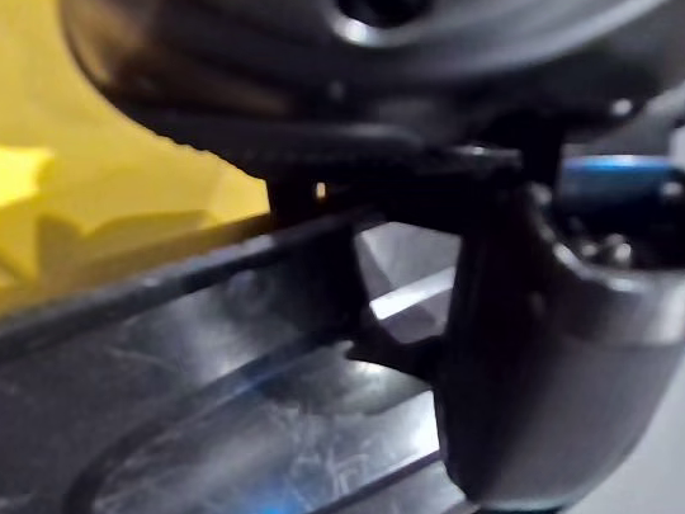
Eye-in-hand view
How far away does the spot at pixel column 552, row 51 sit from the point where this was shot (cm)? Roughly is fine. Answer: approximately 4 cm
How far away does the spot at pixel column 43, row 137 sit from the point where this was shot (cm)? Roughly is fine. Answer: approximately 17 cm
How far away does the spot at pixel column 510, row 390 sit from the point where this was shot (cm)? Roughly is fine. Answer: approximately 6 cm
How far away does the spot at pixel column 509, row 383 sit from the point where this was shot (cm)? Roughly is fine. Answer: approximately 6 cm
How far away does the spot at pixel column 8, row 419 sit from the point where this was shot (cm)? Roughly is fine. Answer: approximately 8 cm
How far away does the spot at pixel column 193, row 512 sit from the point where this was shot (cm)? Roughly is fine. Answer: approximately 10 cm
